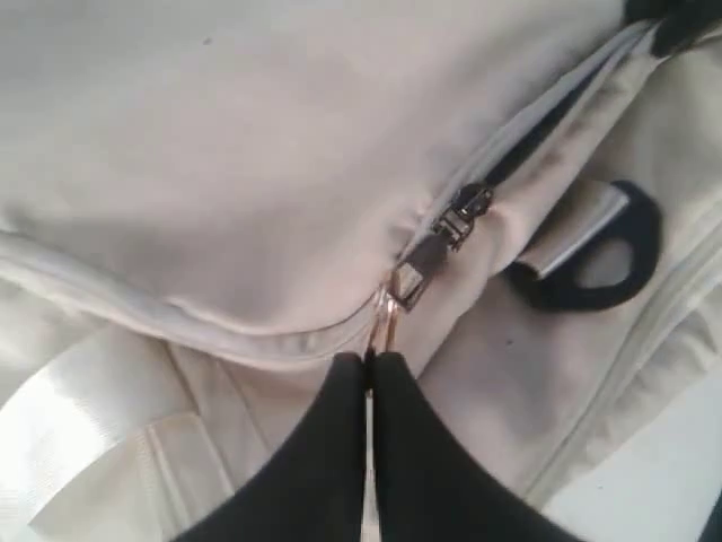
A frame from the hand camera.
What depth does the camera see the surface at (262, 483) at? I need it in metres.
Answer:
0.072 m
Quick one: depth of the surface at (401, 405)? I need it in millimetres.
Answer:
92 mm
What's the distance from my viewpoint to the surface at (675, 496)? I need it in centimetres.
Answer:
27.6 cm
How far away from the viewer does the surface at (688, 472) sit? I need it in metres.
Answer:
0.278 m
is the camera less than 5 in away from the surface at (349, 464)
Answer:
Yes
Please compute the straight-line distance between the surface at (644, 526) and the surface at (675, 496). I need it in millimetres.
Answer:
21 mm
